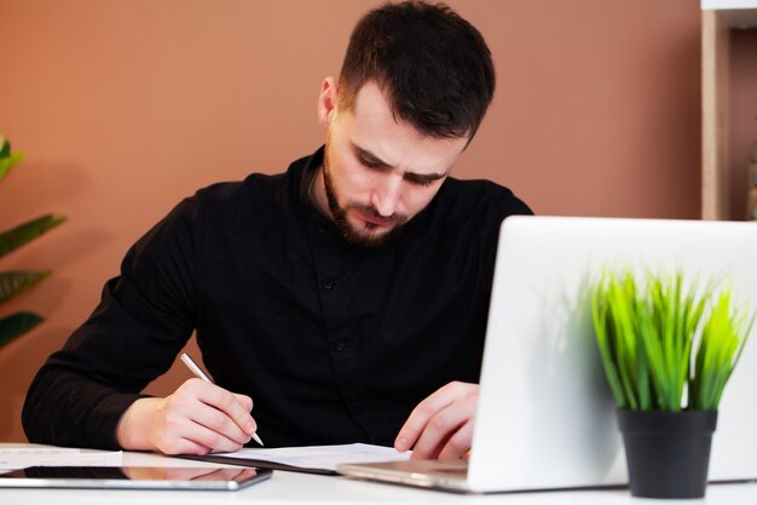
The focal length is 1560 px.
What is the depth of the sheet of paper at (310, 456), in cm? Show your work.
Opposite edges: (211, 456), (394, 448)
Physical size ≈ 20.4 cm
Size in the image = sqrt((394 - 211)^2 + (456 - 448)^2) = 183 px
Distance from the camera = focal length * physical size / size in the image = 1560 * 20.4 / 183 = 173.9 cm
